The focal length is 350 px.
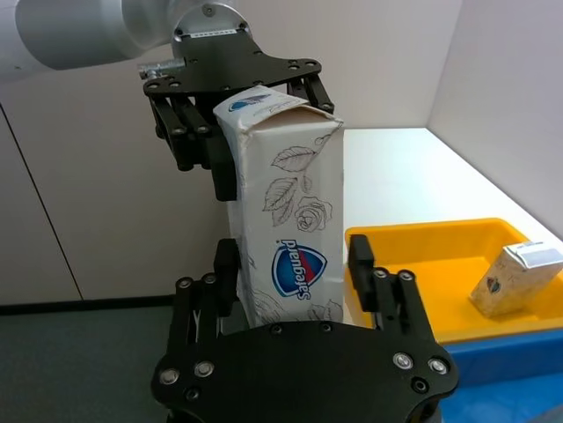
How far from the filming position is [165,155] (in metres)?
1.001

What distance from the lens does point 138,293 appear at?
1361 millimetres

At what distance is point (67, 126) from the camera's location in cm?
93.9

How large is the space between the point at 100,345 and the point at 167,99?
1373mm

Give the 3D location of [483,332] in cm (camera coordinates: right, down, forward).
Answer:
(19.2, 11.7, 32.7)

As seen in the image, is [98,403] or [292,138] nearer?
[292,138]

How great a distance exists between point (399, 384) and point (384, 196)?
1.945 feet

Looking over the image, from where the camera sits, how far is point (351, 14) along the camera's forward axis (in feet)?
2.539

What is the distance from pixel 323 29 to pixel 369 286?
781 mm

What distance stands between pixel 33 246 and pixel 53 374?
44.9 centimetres

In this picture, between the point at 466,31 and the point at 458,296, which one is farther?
the point at 466,31

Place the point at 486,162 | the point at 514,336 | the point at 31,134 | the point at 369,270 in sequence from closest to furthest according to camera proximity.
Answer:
the point at 369,270
the point at 514,336
the point at 486,162
the point at 31,134

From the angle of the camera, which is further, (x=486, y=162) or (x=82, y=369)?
(x=82, y=369)

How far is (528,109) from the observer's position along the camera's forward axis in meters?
0.578

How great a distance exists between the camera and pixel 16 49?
36.6 centimetres

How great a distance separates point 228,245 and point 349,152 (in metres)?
0.693

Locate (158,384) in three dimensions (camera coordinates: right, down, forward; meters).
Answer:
(-0.038, 0.053, 0.105)

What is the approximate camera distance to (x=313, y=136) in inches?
5.07

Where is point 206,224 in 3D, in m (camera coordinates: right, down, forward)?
(-0.257, 0.047, 1.160)

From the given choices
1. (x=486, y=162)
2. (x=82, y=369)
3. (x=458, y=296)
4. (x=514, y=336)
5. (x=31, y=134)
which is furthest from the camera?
(x=82, y=369)

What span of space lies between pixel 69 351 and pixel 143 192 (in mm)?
695

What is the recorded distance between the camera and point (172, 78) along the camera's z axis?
0.614 feet

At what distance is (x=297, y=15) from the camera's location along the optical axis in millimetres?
772
